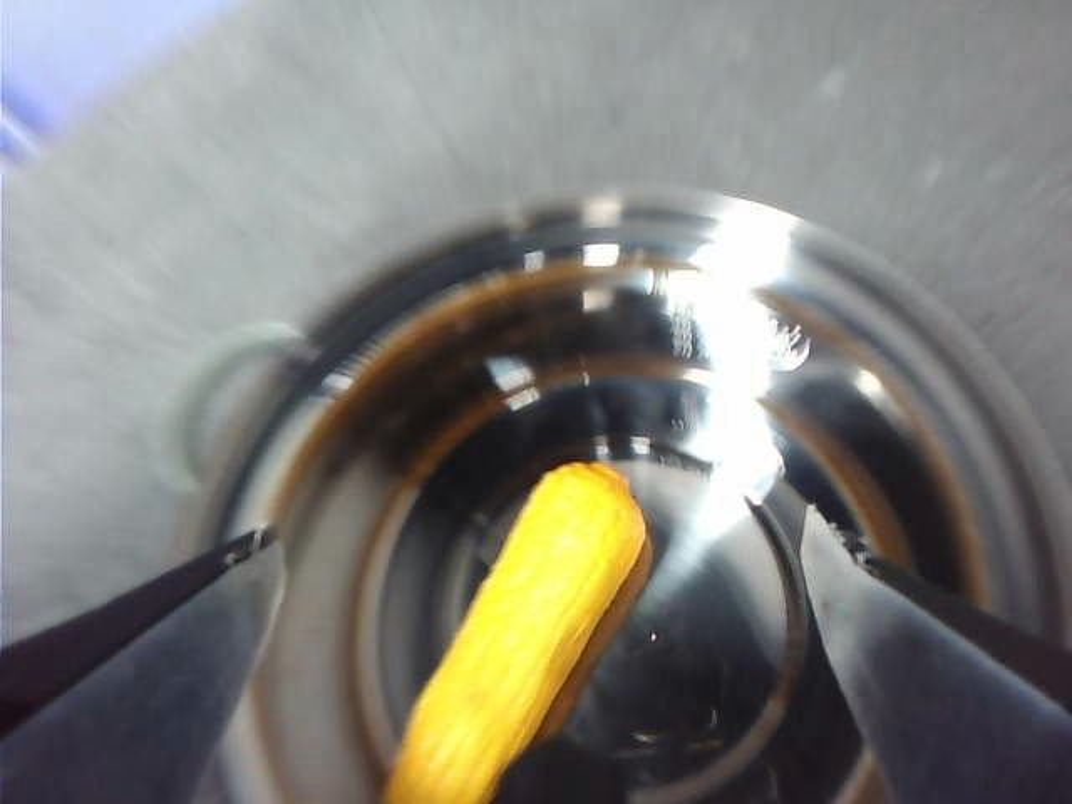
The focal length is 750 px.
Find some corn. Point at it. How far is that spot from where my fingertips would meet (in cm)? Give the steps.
Where the fingertips would meet: pixel (548, 545), depth ~ 13.4 cm
Corn: pixel (575, 548), depth ~ 24.8 cm
Ahead = object depth - fingertip depth = 24.8 - 13.4 = 11.4 cm
Right of the fingertips ~ 0.9 cm
Down from the fingertips ~ 2.3 cm
Distance = sqrt(ahead**2 + right**2 + down**2) = sqrt(11.4**2 + 0.9**2 + 2.3**2) = 11.7 cm
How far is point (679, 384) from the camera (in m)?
0.285
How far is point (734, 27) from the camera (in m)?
0.468
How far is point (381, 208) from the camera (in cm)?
45.5
